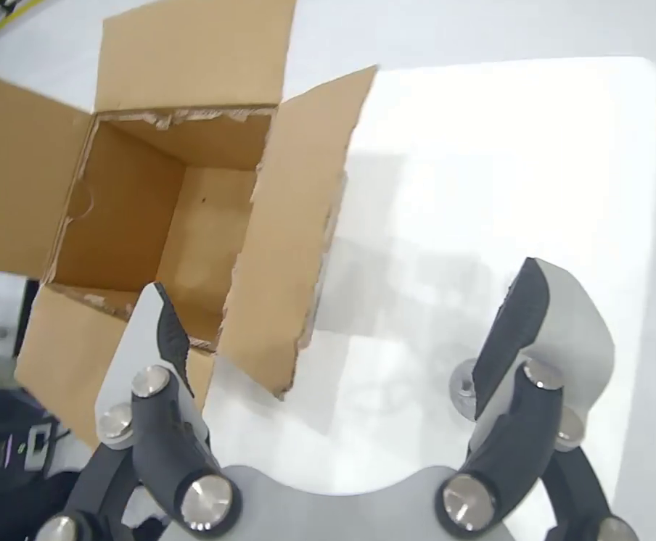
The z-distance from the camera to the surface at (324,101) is 25.9 cm.
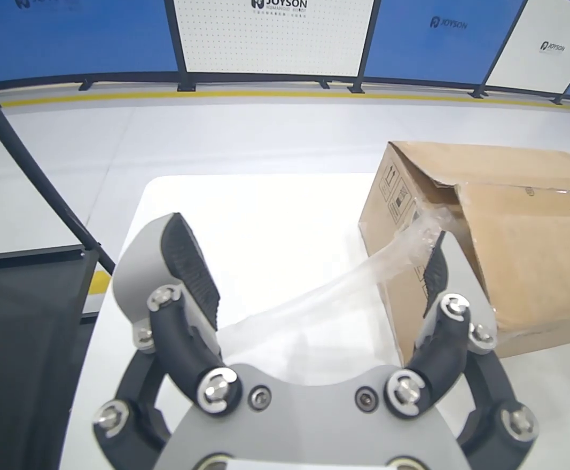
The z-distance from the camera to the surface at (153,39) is 178.0 cm.
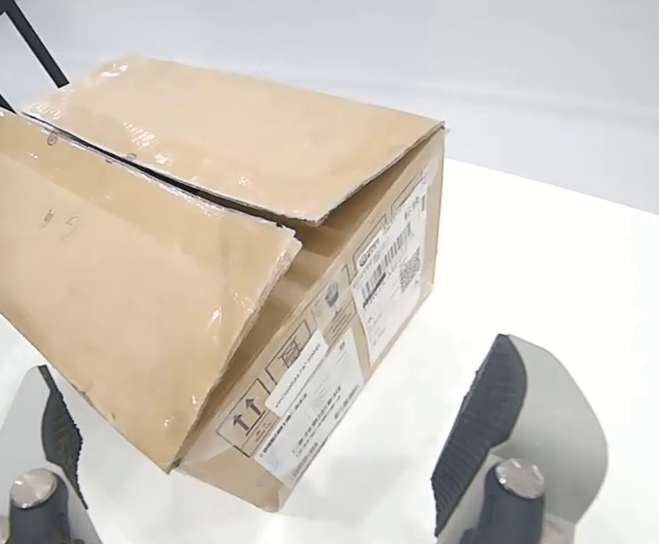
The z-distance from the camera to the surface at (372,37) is 181.5 cm.
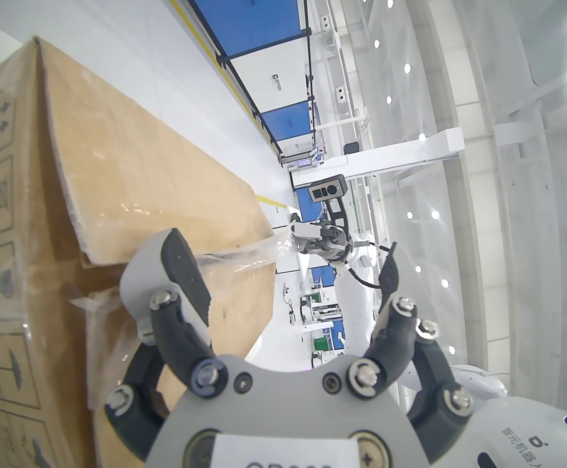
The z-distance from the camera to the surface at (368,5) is 509.9 cm.
